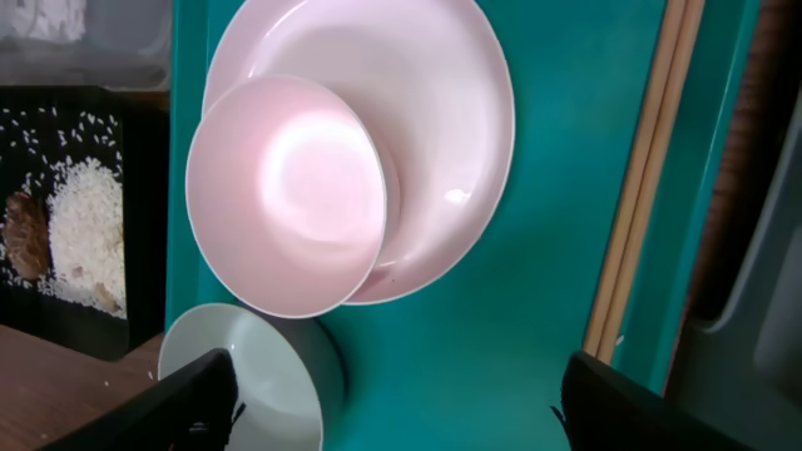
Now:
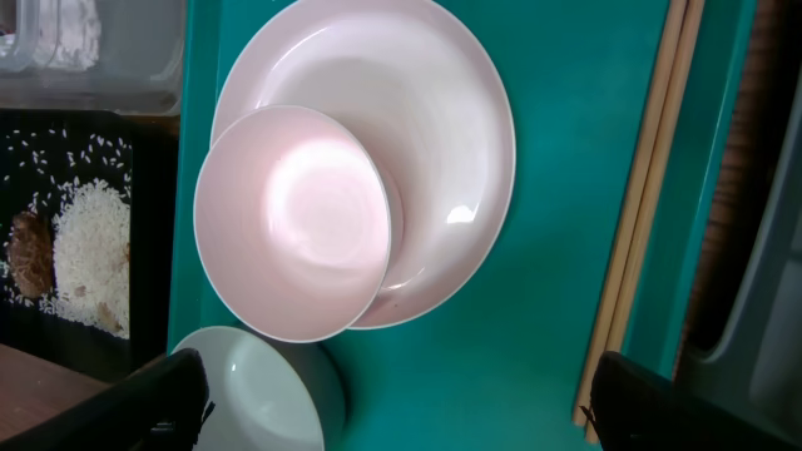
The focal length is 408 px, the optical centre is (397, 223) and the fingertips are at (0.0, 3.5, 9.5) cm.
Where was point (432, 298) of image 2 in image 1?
[427, 275]
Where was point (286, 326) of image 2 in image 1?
[281, 301]
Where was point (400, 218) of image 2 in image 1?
[396, 195]
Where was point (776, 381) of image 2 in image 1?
[779, 352]
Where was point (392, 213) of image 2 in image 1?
[388, 190]
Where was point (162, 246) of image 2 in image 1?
[156, 224]
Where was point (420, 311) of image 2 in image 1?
[415, 287]
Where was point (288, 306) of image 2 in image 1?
[284, 282]
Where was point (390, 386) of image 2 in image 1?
[387, 362]
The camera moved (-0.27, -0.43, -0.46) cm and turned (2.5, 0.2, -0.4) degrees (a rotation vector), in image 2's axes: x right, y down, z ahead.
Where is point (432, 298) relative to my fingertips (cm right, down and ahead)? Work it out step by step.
Same point in image 1: (427, 275)
Lens distortion: small
With the camera's turn undone = (427, 275) rotated by (-2.5, -0.2, 0.4) degrees = (425, 293)
Parallax in x = 425 − 432 = -7 px, too small to triangulate
Depth ≈ 21.2 cm
Right of the camera = (x − centre x) × depth ÷ focal length = (432 − 397) × 21.2 ÷ 408 = 1.8 cm
Down from the camera = (y − centre y) × depth ÷ focal length = (298 − 223) × 21.2 ÷ 408 = 3.9 cm
From the fingertips = (right, down, depth) − fingertips = (1.8, 3.9, 21.2) − (0.0, 3.5, 9.5) = (1.8, 0.4, 11.7) cm
Between the fingers? no
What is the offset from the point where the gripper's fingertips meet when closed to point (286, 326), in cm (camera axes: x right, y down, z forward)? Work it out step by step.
Same point in image 1: (281, 301)
Lens distortion: small
With the camera's turn undone = (281, 301) rotated by (-2.5, -0.2, 0.4) degrees = (278, 319)
Parallax in x = 278 − 286 = -8 px, too small to triangulate
Depth ≈ 21.7 cm
Right of the camera = (x − centre x) × depth ÷ focal length = (286 − 397) × 21.7 ÷ 408 = -5.9 cm
Down from the camera = (y − centre y) × depth ÷ focal length = (326 − 223) × 21.7 ÷ 408 = 5.5 cm
From the fingertips = (right, down, depth) − fingertips = (-5.9, 5.5, 21.7) − (0.0, 3.5, 9.5) = (-5.9, 2.0, 12.2) cm
Between the fingers? no
